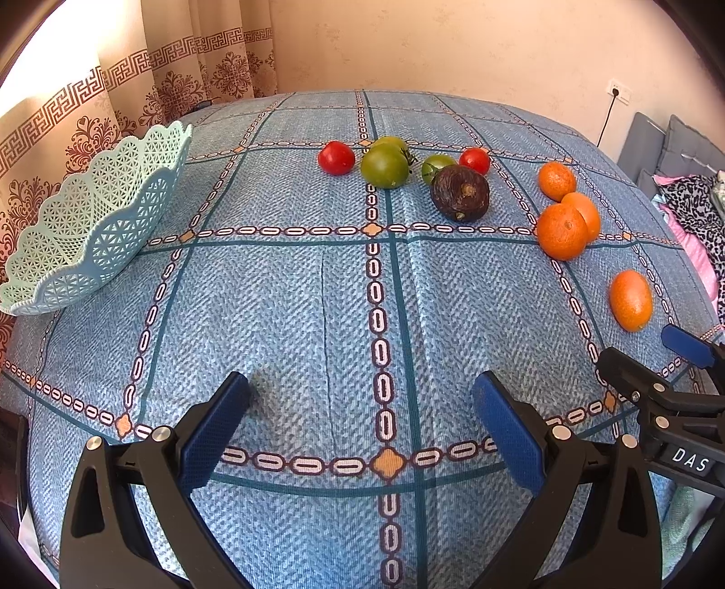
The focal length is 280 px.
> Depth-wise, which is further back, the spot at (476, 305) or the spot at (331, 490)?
spot at (476, 305)
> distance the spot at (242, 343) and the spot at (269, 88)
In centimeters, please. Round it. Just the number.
112
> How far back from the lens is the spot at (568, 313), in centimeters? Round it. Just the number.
14
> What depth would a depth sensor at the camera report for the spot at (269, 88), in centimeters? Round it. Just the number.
81
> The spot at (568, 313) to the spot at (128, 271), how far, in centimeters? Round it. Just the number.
29
